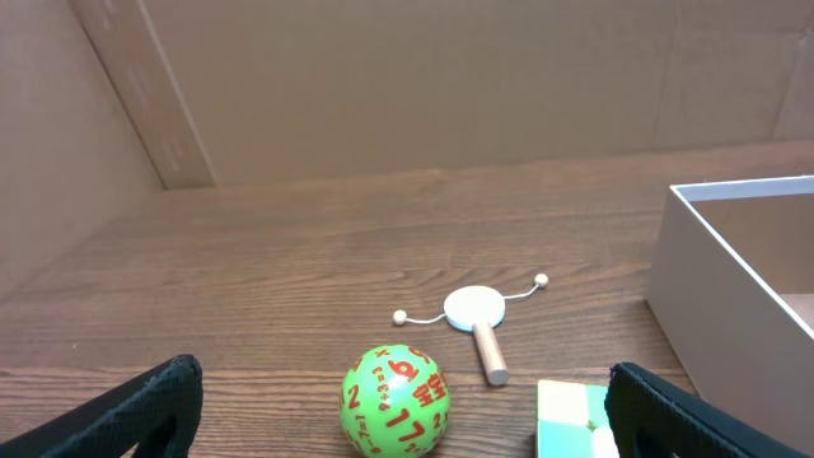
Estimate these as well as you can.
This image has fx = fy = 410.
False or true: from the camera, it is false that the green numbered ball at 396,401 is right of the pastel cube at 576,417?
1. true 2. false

1. true

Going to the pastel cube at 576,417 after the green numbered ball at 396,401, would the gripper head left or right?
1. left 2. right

2. right

